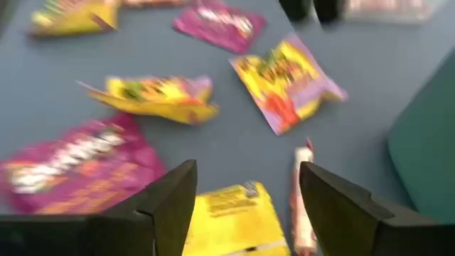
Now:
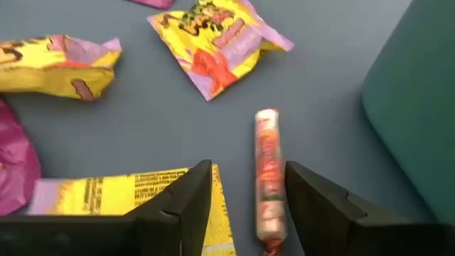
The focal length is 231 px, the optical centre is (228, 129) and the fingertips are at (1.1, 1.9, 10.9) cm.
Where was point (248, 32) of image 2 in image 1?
[312, 82]
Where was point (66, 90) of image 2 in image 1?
[182, 118]
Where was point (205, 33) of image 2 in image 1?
[279, 81]
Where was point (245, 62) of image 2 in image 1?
[308, 106]
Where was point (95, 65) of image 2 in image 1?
[200, 100]
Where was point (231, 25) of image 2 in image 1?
[299, 76]
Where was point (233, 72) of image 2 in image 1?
[298, 114]
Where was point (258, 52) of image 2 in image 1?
[319, 100]
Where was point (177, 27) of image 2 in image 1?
[256, 73]
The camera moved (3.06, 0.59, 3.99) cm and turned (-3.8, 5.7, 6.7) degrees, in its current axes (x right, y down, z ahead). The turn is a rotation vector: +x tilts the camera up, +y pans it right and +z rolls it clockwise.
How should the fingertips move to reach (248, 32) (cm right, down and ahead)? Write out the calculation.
In image 1: (312, 82)
Lens distortion: small
With the camera's turn undone = (312, 82) rotated by (3.8, -5.7, -6.7) degrees = (281, 59)
Disparity in x = 281 - 248 = 33 px
Pixels from centre = 281 - 228 = 53 px
Depth = (focal length · move right - pixels from centre · move ahead) / disparity = (231 · 3.06 - 53 · 3.99) / 33 = (706.86 - 211.47) / 33 = 495.39 / 33 = 15.0 cm
Right of the camera = (x - centre x) · depth / focal length = (248 - 228) · 15.0 / 231 = 1.3 cm
Down from the camera = (y - centre y) · depth / focal length = (32 - 129) · 15.0 / 231 = -6.3 cm
From the fingertips = (right, down, depth) - fingertips = (1.3, -6.3, 15.0) - (1.1, 1.9, 10.9) = (0.2, -8.2, 4.1) cm
Between the fingers? no
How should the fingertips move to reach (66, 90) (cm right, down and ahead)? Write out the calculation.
In image 1: (182, 118)
Lens distortion: small
With the camera's turn undone = (182, 118) rotated by (3.8, -5.7, -6.7) degrees = (155, 109)
Disparity in x = 155 - 66 = 89 px
Pixels from centre = 155 - 228 = -73 px
Depth = (focal length · move right - pixels from centre · move ahead) / disparity = (231 · 3.06 - (-73) · 3.99) / 89 = (706.86 - (-291.27)) / 89 = 998.13 / 89 = 11.2 cm
Right of the camera = (x - centre x) · depth / focal length = (66 - 228) · 11.2 / 231 = -7.9 cm
Down from the camera = (y - centre y) · depth / focal length = (90 - 129) · 11.2 / 231 = -1.9 cm
From the fingertips = (right, down, depth) - fingertips = (-7.9, -1.9, 11.2) - (1.1, 1.9, 10.9) = (-9.0, -3.8, 0.3) cm
Between the fingers? no
